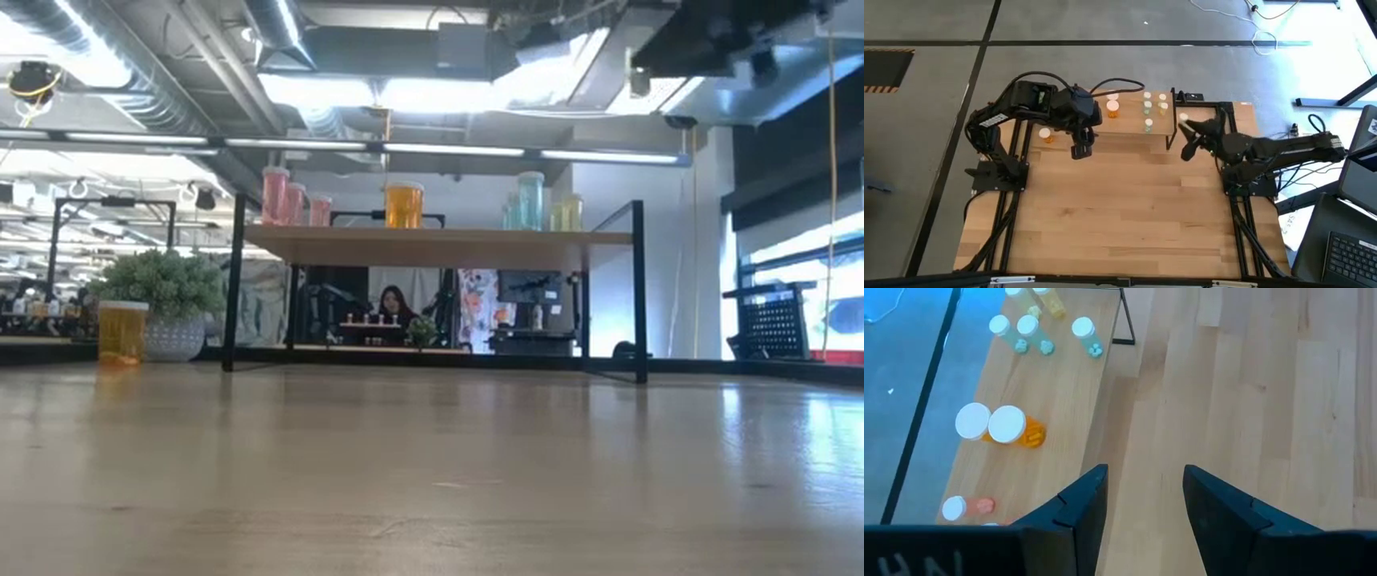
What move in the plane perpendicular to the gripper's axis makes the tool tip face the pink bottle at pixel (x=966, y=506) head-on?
left 0.198 meters and down 0.131 meters
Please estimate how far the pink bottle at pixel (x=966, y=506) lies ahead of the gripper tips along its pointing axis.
approximately 0.165 meters
